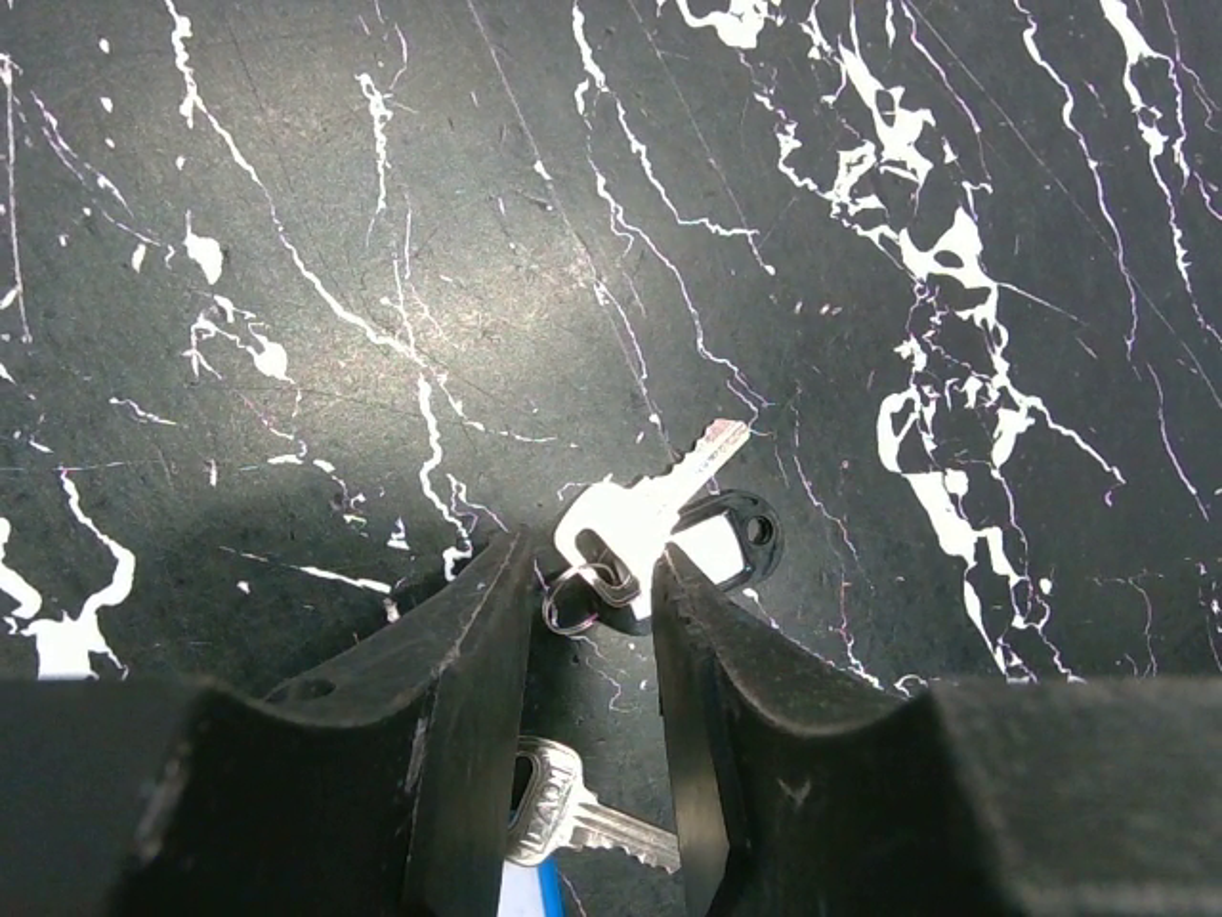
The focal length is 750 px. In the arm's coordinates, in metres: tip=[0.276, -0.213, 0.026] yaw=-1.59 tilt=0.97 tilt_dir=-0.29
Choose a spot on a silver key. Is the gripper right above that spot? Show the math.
Silver key: pixel (558, 816)
Where the gripper would land: (572, 555)
Offset right in the picture ≈ -0.003 m
Offset up in the picture ≈ -0.054 m
Picture right, in the arm's axes = (cos(yaw), sin(yaw)) = (cos(-1.59), sin(-1.59)) = (-0.019, -1.000)
Picture up, in the arm's axes = (-sin(yaw), cos(yaw)) = (1.000, -0.019)
Move = offset right * picture right + offset up * picture up = -0.003 * (-0.019, -1.000) + (-0.054) * (1.000, -0.019) = (-0.054, 0.004) m
New position = tip + move = (0.276, -0.213) + (-0.054, 0.004) = (0.222, -0.209) m
Distance to move = sqrt((-0.054)^2 + 0.004^2) = 0.054 m
Lined up (within 0.02 m)? 0.054 >= 0.02, so no
